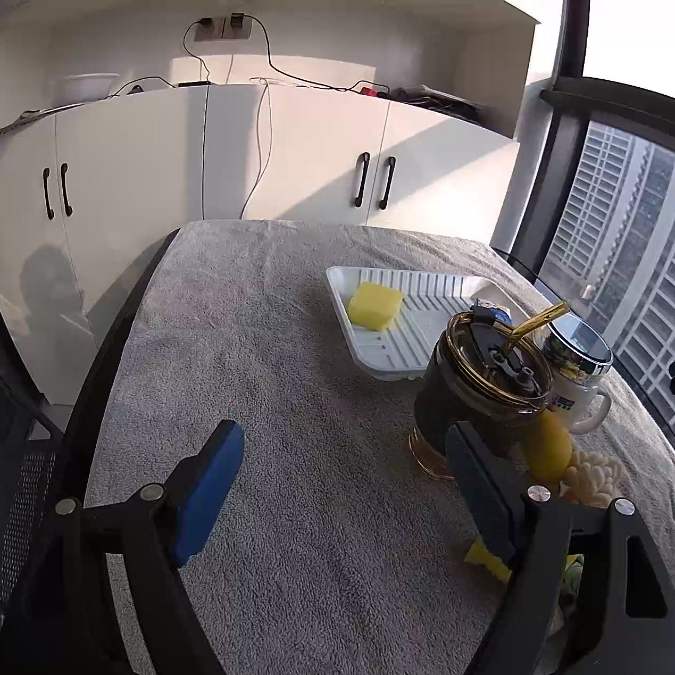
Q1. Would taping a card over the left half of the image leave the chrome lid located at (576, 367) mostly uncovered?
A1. Yes.

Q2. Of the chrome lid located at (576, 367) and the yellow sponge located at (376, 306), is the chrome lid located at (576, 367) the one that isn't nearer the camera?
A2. No.

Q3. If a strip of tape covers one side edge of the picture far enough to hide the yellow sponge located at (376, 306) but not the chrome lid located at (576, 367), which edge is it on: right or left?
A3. Left.

